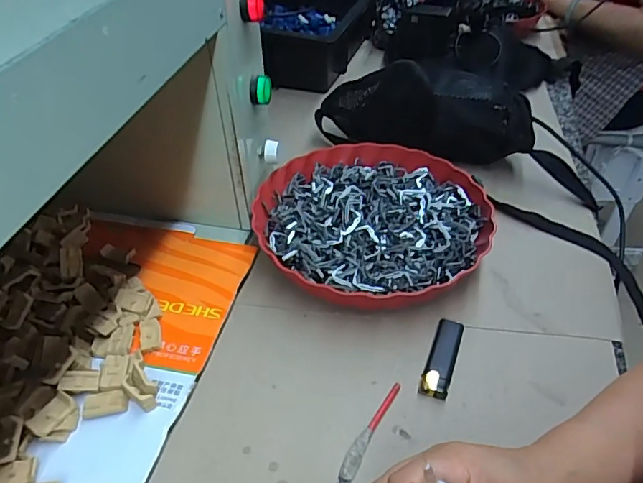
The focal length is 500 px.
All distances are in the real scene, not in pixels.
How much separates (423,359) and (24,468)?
1.026 feet

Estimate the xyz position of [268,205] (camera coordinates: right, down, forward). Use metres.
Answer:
(-0.058, -0.039, 0.568)

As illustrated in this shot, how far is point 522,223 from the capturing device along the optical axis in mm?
576

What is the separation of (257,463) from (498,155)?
493mm

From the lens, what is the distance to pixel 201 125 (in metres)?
0.50

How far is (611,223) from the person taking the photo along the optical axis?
144.7cm

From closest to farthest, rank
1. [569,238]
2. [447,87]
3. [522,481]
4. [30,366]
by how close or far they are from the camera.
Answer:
1. [522,481]
2. [30,366]
3. [569,238]
4. [447,87]

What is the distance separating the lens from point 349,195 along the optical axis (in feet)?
1.87

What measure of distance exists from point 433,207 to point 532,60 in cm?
46.3

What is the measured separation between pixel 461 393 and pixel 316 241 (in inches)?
8.04

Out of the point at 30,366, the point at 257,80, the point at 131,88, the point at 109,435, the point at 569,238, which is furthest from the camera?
the point at 569,238

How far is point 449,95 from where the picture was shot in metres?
0.63

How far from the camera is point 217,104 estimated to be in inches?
18.36

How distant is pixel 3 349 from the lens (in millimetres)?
428

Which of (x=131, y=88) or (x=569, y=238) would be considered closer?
(x=131, y=88)

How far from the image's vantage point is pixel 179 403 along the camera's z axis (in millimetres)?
400

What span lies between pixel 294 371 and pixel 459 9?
776mm

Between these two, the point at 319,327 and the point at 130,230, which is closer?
the point at 319,327

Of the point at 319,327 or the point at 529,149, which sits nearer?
the point at 319,327

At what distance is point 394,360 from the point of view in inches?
17.29

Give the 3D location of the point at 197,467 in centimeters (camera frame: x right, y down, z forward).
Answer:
(-9.2, 16.8, 37.0)

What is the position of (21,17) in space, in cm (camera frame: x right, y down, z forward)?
(-19.0, -14.1, 34.5)

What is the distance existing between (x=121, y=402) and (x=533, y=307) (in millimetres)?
386
